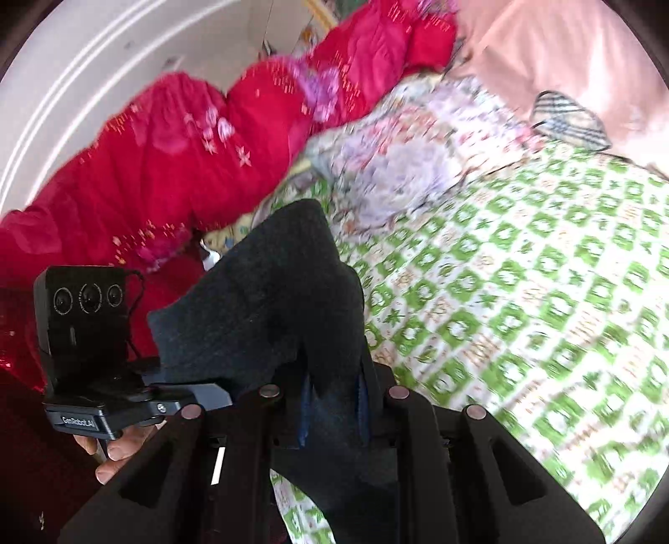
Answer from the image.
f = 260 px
Say the depth of the green-checked bedspread @ (523, 293). Use mm.
Answer:
Seen from the camera, the green-checked bedspread @ (523, 293) lies at a depth of 235 mm.
For this image, determine the depth of the point at (475, 159). Use mm.
Answer:
The point at (475, 159) is at a depth of 377 mm.
Between the point at (174, 123) and the point at (224, 312), which is nearer the lens?
Answer:
Weighing the point at (224, 312) against the point at (174, 123) for camera distance, the nearer is the point at (224, 312).
Guess how far the point at (403, 293) is from the lens. Use mm.
Answer:
In this image, the depth of the point at (403, 293) is roughly 344 mm.
